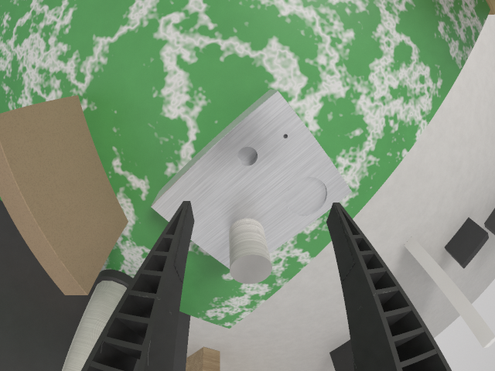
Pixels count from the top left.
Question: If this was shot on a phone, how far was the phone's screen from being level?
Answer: Around 25°.

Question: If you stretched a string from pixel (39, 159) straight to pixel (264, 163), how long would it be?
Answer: Around 21.6 cm.

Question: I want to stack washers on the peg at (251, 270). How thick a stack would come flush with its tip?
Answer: Around 6.0 cm.

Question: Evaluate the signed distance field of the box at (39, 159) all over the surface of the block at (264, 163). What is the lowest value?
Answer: Around 6.3 cm.

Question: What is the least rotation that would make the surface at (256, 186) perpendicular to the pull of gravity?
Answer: Around 0°.

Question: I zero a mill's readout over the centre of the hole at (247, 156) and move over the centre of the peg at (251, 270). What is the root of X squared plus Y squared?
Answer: Around 9.0 cm.

